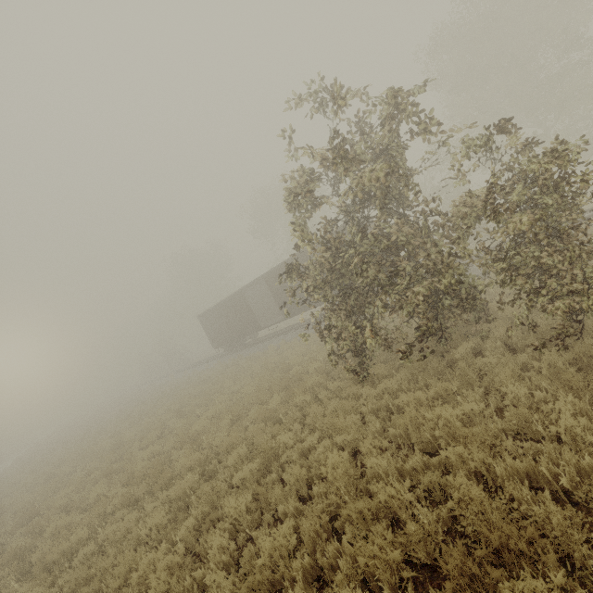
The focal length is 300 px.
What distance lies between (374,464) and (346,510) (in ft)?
2.86

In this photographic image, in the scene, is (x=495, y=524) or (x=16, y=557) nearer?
(x=495, y=524)

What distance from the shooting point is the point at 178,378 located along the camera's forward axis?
110ft

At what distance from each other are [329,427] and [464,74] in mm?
26696

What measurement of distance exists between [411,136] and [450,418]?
5.59m

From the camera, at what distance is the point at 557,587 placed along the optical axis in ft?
8.59

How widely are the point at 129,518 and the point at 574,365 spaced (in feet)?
33.5

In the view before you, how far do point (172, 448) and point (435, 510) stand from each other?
10.8 metres

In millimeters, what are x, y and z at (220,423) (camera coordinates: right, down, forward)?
(-2814, 4747, 11047)

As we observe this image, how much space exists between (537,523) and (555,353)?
3.12m

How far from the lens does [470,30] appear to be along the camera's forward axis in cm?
2041

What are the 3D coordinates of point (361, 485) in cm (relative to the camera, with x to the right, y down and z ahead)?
(110, 316, 498)

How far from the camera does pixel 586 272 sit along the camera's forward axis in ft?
15.6

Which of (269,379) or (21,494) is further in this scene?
(21,494)

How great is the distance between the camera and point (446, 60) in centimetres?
2416

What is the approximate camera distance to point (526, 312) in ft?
18.0

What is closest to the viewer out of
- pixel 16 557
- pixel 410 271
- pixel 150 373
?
pixel 410 271

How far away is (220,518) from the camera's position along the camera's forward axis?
602 centimetres

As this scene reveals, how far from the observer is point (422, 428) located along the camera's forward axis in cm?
541

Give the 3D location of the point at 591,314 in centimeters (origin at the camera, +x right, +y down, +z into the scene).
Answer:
(478, 29, 480)

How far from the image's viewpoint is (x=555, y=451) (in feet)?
12.9

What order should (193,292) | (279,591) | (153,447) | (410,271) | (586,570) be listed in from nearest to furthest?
(586,570)
(279,591)
(410,271)
(153,447)
(193,292)

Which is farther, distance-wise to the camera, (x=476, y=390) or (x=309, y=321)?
(x=309, y=321)
